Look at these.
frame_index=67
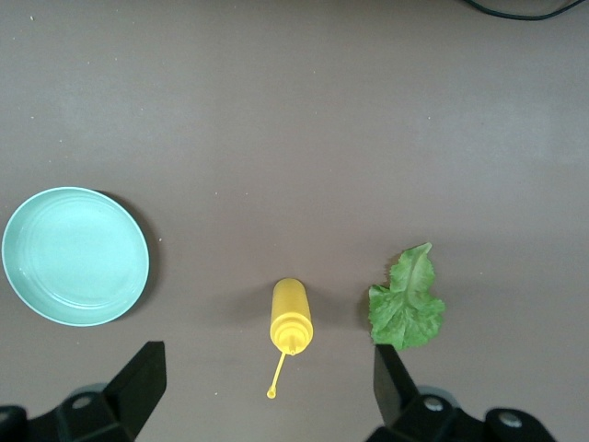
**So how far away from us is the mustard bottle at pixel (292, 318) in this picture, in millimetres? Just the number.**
394

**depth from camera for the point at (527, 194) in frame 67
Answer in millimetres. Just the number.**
521

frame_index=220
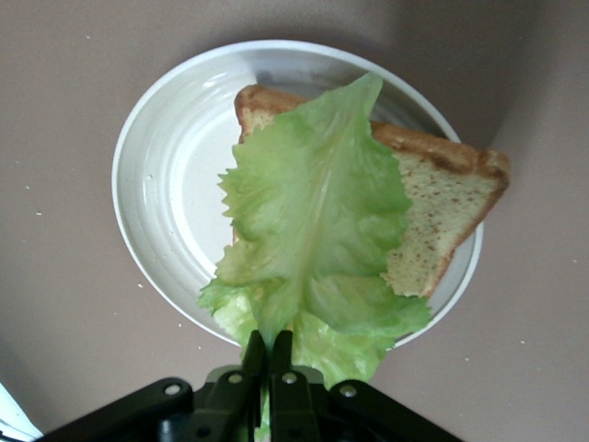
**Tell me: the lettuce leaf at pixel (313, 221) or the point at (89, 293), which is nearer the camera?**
lettuce leaf at pixel (313, 221)

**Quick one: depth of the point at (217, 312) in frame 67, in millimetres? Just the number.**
533

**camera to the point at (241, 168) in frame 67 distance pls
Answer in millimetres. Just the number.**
501

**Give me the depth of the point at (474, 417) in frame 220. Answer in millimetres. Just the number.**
288

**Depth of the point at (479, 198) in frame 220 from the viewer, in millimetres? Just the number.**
144

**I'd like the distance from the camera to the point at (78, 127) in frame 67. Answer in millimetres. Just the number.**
484

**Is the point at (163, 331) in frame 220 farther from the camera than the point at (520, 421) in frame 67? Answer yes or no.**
Yes

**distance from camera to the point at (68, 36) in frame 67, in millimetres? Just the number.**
465

